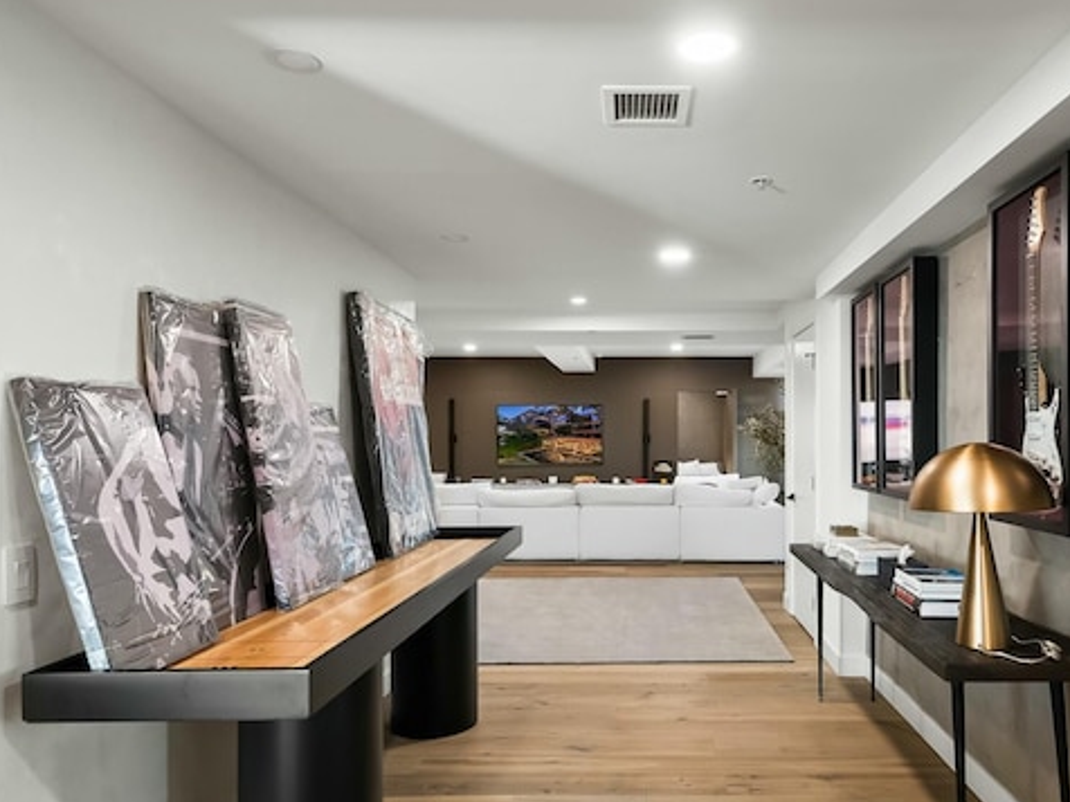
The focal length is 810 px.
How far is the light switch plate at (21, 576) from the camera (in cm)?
173.8
